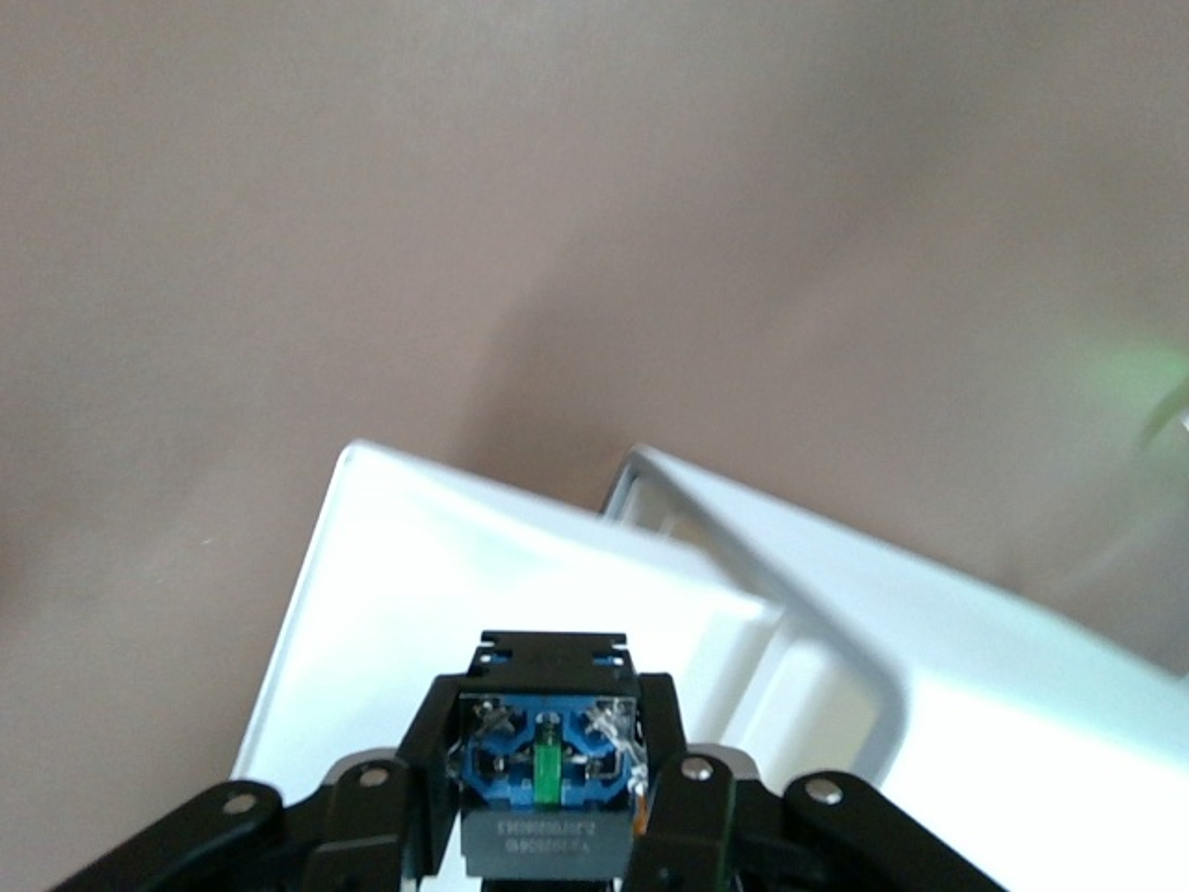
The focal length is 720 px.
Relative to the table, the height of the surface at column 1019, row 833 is two hundred fifty-four millimetres.
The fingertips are two hundred seventy-eight millimetres off the table.
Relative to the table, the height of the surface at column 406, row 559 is one hundred fifty millimetres.
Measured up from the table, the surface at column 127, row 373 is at zero millimetres.
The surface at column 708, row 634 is one hundred seventy-five millimetres above the table.
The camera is four hundred twenty millimetres above the table.
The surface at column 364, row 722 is one hundred fifty millimetres above the table.
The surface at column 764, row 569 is one hundred ninety millimetres above the table.
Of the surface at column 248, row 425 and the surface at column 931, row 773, the surface at column 248, row 425 is lower.
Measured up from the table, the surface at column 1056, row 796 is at two hundred fifty-three millimetres.
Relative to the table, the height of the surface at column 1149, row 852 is two hundred fifty-three millimetres.
